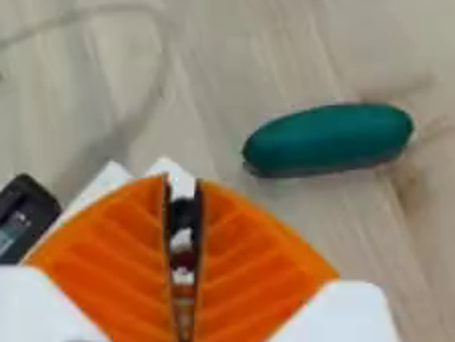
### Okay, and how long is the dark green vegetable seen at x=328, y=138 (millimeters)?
92mm

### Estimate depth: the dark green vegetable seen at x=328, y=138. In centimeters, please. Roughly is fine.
40cm

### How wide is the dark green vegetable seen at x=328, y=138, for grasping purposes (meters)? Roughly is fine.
0.04m

